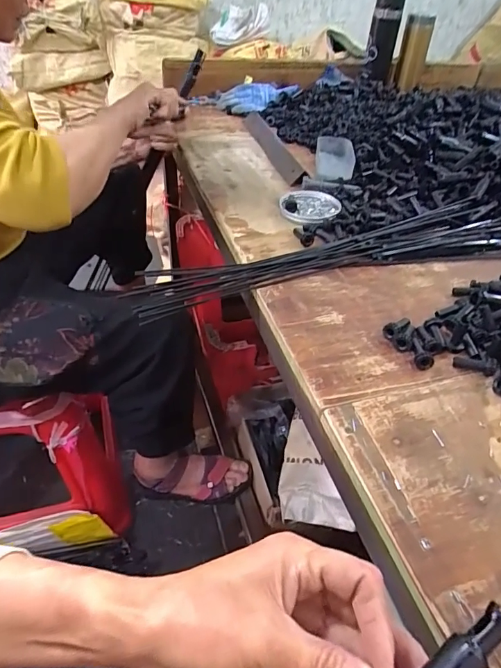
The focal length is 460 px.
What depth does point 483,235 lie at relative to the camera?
2.093ft

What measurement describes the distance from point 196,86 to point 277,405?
756 mm

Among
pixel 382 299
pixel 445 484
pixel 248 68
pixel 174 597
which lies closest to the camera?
pixel 174 597

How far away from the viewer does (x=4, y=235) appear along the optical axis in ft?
2.16

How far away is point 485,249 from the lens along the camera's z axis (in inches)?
24.40

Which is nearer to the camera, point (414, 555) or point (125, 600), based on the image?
point (125, 600)

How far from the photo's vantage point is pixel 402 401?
424 millimetres

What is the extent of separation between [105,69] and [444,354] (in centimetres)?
201.0

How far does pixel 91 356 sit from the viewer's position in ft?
2.22

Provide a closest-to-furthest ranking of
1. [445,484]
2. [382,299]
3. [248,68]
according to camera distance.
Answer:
[445,484] < [382,299] < [248,68]

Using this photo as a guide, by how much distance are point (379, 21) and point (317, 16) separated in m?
1.58

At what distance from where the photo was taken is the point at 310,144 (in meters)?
0.86

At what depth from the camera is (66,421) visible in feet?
2.69

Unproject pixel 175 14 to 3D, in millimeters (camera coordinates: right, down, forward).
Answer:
(-319, -1354, 1943)

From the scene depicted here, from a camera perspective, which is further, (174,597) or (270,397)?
(270,397)

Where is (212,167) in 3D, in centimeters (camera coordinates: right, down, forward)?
(-6.7, -29.4, 81.1)

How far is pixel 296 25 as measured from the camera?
91.97 inches

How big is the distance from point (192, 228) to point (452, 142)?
566 millimetres

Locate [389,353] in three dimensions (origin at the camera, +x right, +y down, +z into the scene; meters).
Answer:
(0.144, 0.020, 0.473)

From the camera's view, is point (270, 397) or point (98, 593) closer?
point (98, 593)

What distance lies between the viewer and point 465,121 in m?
0.90

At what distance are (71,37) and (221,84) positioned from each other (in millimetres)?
1244

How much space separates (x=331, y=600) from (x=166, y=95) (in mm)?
685
